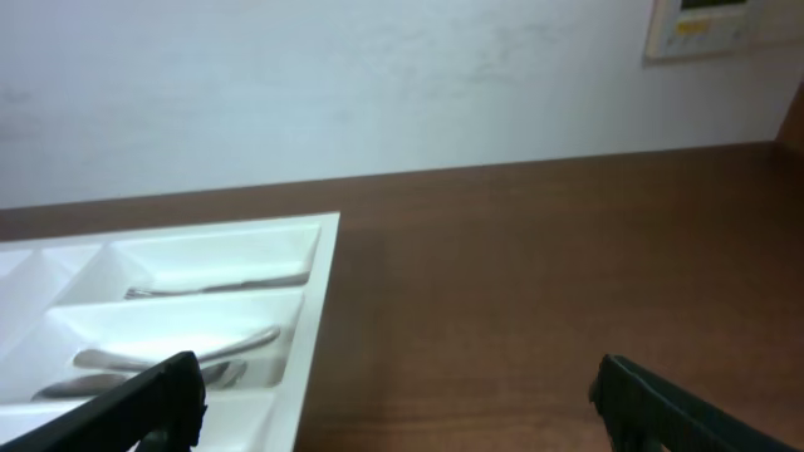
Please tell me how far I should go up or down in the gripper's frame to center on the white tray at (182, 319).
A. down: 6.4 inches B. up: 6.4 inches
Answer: A
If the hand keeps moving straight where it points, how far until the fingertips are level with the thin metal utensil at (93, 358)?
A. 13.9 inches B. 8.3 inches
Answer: B
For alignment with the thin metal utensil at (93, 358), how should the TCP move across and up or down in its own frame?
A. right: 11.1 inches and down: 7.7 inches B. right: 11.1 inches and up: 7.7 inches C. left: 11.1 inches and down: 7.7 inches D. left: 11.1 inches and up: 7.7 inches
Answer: C
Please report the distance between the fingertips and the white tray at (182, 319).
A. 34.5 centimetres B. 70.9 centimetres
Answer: A
